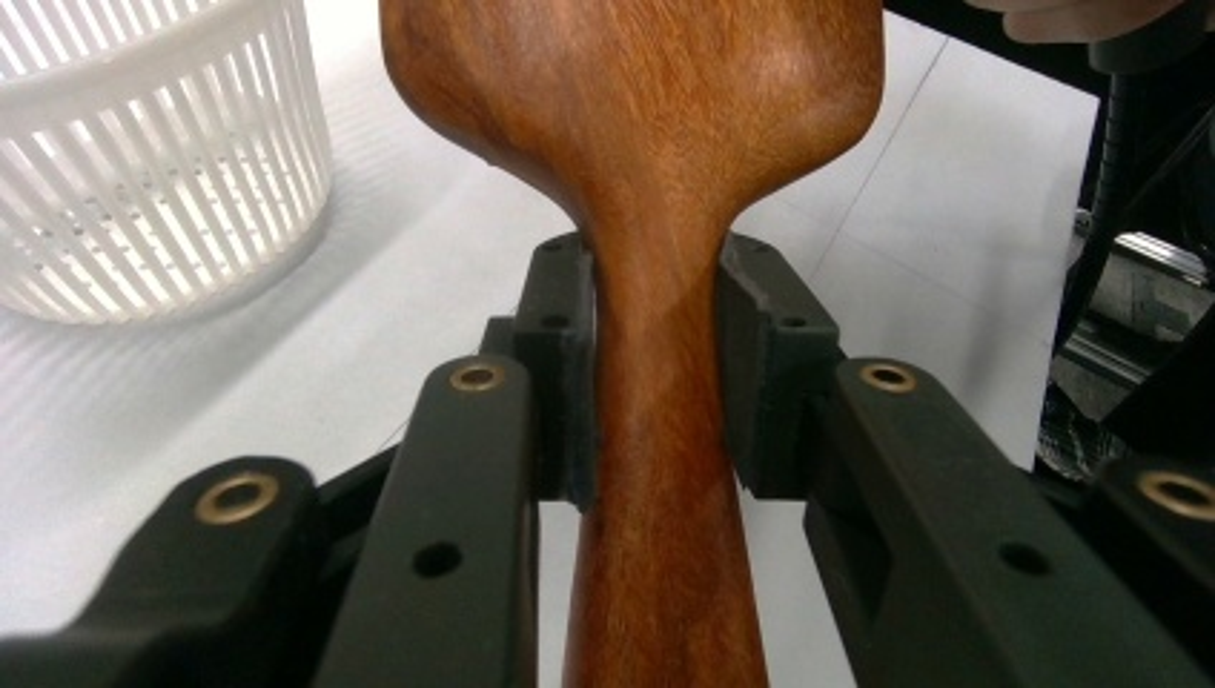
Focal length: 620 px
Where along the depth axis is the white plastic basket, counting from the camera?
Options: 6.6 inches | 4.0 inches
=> 6.6 inches
